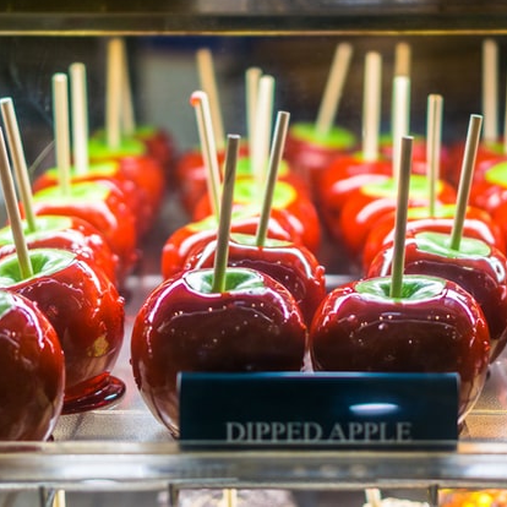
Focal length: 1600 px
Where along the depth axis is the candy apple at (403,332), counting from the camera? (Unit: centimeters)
About 74.5 cm
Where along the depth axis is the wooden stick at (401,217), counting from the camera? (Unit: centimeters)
About 74.5 cm
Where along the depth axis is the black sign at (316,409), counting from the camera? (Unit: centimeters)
About 67.7 cm
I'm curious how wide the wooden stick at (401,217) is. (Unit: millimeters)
About 6 mm
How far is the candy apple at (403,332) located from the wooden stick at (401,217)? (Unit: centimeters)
About 5.4 cm
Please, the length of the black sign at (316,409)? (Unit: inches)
About 4.6 in
